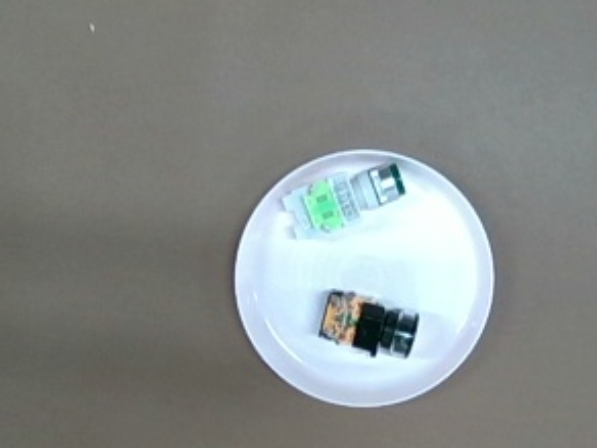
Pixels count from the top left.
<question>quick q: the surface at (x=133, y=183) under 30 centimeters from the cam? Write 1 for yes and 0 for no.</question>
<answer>0</answer>
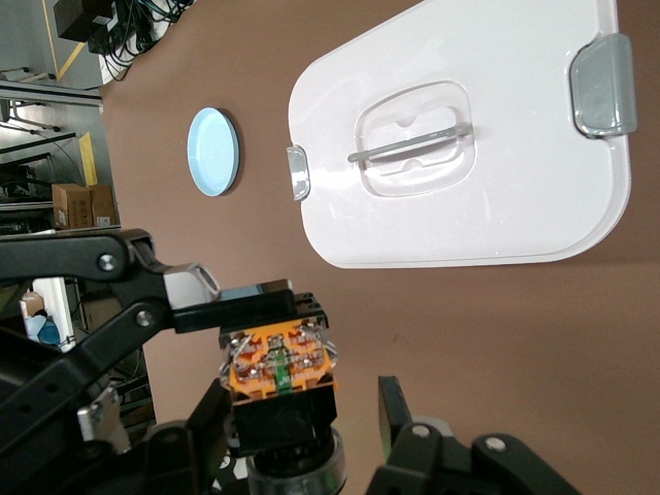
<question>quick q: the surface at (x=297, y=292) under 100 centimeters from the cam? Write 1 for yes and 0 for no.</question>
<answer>1</answer>
